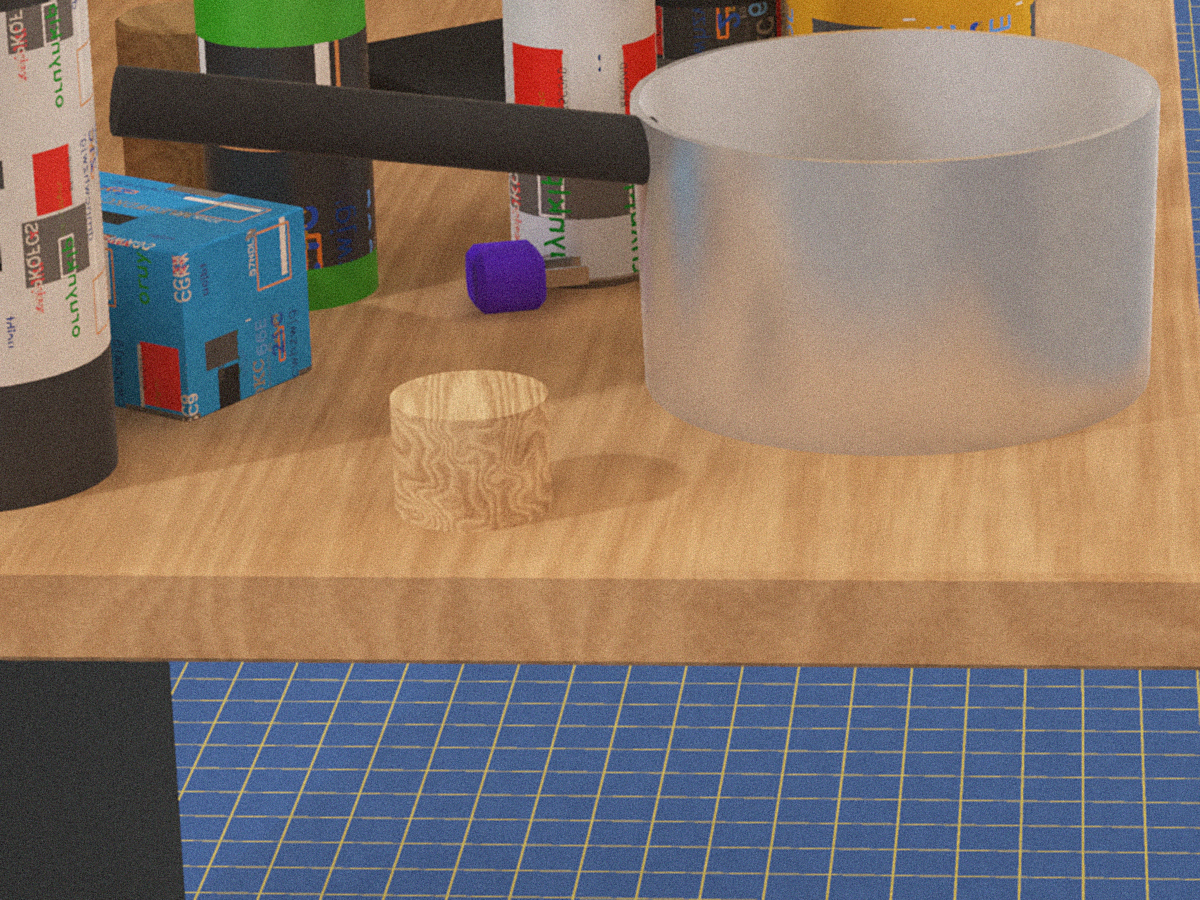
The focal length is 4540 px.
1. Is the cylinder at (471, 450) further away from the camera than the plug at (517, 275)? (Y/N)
N.
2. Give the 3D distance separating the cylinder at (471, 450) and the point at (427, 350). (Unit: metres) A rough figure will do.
~0.2m.
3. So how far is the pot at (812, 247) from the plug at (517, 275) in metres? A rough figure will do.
~0.2m.
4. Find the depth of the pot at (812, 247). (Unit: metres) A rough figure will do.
~1.4m.
